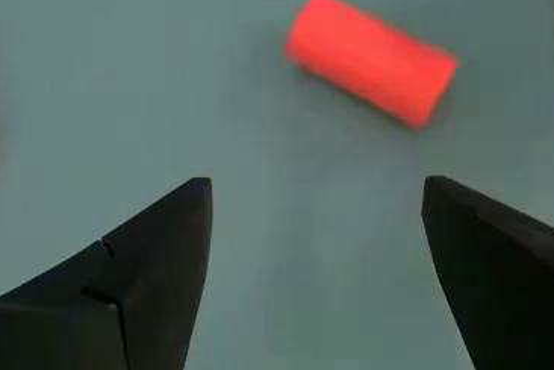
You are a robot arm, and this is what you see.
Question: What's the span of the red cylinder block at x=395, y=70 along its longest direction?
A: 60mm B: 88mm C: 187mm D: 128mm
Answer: A

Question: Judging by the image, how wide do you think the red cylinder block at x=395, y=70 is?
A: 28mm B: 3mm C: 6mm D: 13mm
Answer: A

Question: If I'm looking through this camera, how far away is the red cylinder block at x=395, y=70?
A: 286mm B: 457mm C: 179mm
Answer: C

